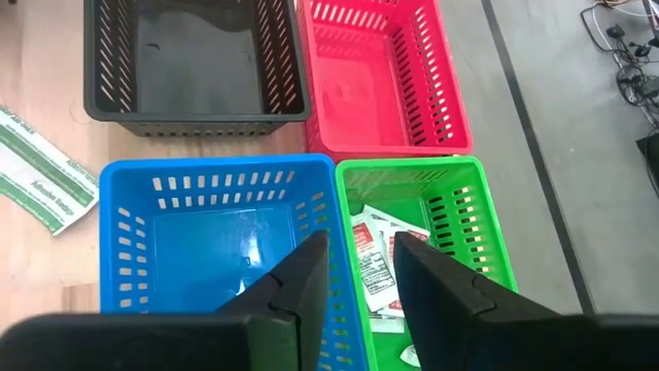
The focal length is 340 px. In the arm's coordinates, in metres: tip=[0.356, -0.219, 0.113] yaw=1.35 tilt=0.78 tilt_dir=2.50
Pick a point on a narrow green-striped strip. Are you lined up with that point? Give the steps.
Narrow green-striped strip: at (35, 159)
Going straight down, the gripper lands at: (275, 273)
Gap right in the picture ≈ -0.141 m
Gap up in the picture ≈ 0.058 m
Picture right, in the arm's axes = (cos(yaw), sin(yaw)) = (cos(1.35), sin(1.35)) = (0.219, 0.976)
Picture up, in the arm's axes = (-sin(yaw), cos(yaw)) = (-0.976, 0.219)
Move = gap right · picture right + gap up · picture up = -0.141 · (0.219, 0.976) + 0.058 · (-0.976, 0.219) = (-0.087, -0.125) m
New position = tip + move = (0.356, -0.219) + (-0.087, -0.125) = (0.269, -0.344) m
Length of the move = √((-0.087)² + (-0.125)²) = 0.152 m
Lined up (within 0.02 m)? 0.152 ≥ 0.02, so no
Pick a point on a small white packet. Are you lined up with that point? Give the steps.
Small white packet: at (381, 292)
Going straight down, the gripper lands at: (275, 273)
Gap right in the picture ≈ 0.066 m
Gap up in the picture ≈ -0.011 m
Picture right, in the arm's axes = (cos(yaw), sin(yaw)) = (cos(1.35), sin(1.35)) = (0.219, 0.976)
Picture up, in the arm's axes = (-sin(yaw), cos(yaw)) = (-0.976, 0.219)
Move = gap right · picture right + gap up · picture up = 0.066 · (0.219, 0.976) + (-0.011) · (-0.976, 0.219) = (0.025, 0.062) m
New position = tip + move = (0.356, -0.219) + (0.025, 0.062) = (0.381, -0.157) m
Length of the move = √(0.025² + 0.062²) = 0.067 m
Lined up (within 0.02 m)? 0.067 ≥ 0.02, so no
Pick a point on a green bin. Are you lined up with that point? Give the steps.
Green bin: at (430, 191)
Going straight down, the gripper lands at: (275, 273)
Gap right in the picture ≈ 0.113 m
Gap up in the picture ≈ 0.063 m
Picture right, in the arm's axes = (cos(yaw), sin(yaw)) = (cos(1.35), sin(1.35)) = (0.219, 0.976)
Picture up, in the arm's axes = (-sin(yaw), cos(yaw)) = (-0.976, 0.219)
Move = gap right · picture right + gap up · picture up = 0.113 · (0.219, 0.976) + 0.063 · (-0.976, 0.219) = (-0.037, 0.124) m
New position = tip + move = (0.356, -0.219) + (-0.037, 0.124) = (0.319, -0.095) m
Length of the move = √((-0.037)² + 0.124²) = 0.129 m
Lined up (within 0.02 m)? 0.129 ≥ 0.02, so no
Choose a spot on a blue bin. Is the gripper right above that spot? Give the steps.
Blue bin: at (207, 217)
Going straight down, the gripper lands at: (275, 273)
Gap right in the picture ≈ -0.045 m
Gap up in the picture ≈ 0.032 m
Picture right, in the arm's axes = (cos(yaw), sin(yaw)) = (cos(1.35), sin(1.35)) = (0.219, 0.976)
Picture up, in the arm's axes = (-sin(yaw), cos(yaw)) = (-0.976, 0.219)
Move = gap right · picture right + gap up · picture up = -0.045 · (0.219, 0.976) + 0.032 · (-0.976, 0.219) = (-0.041, -0.037) m
New position = tip + move = (0.356, -0.219) + (-0.041, -0.037) = (0.315, -0.256) m
Length of the move = √((-0.041)² + (-0.037)²) = 0.055 m
Lined up (within 0.02 m)? 0.055 ≥ 0.02, so no
